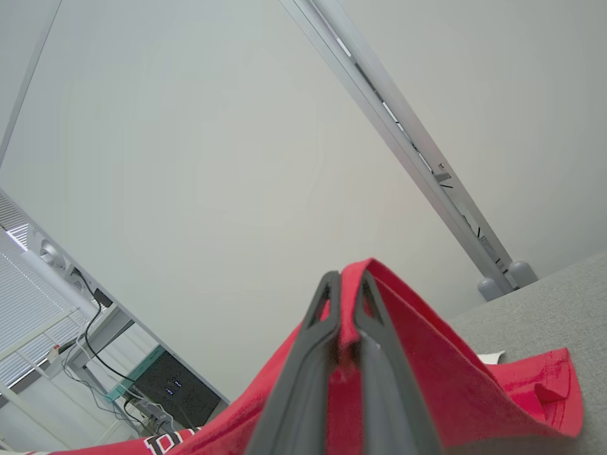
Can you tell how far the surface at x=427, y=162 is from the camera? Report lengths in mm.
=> I'd estimate 589mm.
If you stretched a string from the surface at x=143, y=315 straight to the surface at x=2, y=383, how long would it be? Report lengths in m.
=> Around 1.731m.
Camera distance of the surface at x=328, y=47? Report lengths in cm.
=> Around 57.9cm.
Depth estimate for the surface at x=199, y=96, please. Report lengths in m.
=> The camera is 0.703m from the surface at x=199, y=96.
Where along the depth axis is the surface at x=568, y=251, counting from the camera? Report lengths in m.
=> Its depth is about 0.542m.
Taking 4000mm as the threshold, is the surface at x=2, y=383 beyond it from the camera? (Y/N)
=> N.
